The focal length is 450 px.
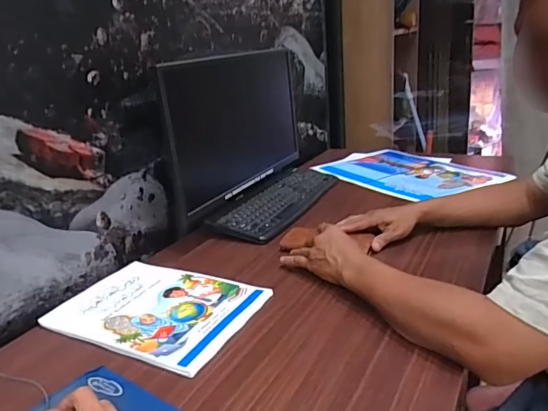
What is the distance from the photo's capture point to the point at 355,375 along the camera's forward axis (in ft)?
1.781

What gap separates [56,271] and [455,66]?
7.860 ft

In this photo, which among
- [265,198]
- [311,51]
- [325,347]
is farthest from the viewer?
[311,51]

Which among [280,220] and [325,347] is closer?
[325,347]

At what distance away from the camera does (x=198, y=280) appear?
0.785m

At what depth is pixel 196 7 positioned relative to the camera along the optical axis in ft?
3.330

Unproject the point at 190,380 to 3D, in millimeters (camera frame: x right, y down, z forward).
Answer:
(-102, 214, 554)

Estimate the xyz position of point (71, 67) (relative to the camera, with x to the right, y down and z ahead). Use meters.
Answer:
(-0.337, -0.230, 0.754)

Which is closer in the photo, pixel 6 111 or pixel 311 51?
pixel 6 111

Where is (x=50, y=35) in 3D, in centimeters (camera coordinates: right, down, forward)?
(-35.4, -26.9, 71.9)

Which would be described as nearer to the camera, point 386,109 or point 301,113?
point 301,113

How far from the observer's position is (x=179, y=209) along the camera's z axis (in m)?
0.859

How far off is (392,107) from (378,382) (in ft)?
4.413

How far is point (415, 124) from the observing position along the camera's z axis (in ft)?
6.623

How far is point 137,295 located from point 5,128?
1.064 ft

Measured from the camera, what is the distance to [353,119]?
1730 mm

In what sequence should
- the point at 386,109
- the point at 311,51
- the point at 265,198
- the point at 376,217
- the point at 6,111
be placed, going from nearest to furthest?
the point at 6,111 < the point at 376,217 < the point at 265,198 < the point at 311,51 < the point at 386,109

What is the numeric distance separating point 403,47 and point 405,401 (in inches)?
65.54

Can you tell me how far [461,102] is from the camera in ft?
8.332

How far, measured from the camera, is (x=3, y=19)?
25.76 inches

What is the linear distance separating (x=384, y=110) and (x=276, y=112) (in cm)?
67.7

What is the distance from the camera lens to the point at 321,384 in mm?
534

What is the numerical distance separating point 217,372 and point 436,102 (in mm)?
2290
